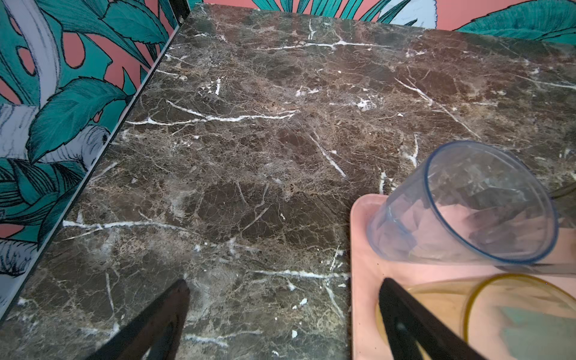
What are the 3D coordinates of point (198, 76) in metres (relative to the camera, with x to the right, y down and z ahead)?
(-0.158, -0.172, 0.385)

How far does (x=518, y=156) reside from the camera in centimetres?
31.7

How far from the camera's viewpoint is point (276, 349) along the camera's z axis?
0.216m

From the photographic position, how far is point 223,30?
1.462ft

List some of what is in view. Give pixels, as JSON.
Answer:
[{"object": "grey-blue glass", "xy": [467, 211]}]

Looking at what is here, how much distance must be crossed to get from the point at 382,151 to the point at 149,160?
1.182 feet

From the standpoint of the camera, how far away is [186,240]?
0.856 feet

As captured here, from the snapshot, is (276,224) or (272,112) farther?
(272,112)

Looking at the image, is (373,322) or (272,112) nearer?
(373,322)

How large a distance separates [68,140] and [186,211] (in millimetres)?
227

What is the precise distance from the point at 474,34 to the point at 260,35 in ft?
1.546

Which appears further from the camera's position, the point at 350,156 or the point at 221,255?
the point at 350,156

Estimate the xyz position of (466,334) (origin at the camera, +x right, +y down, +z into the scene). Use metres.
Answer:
(0.096, 0.078, 0.105)

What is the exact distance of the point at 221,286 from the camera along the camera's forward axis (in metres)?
0.240

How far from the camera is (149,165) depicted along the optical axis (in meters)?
0.306

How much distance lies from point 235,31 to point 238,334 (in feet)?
1.676

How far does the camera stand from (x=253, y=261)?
0.251 meters

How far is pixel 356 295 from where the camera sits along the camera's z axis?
9.16 inches
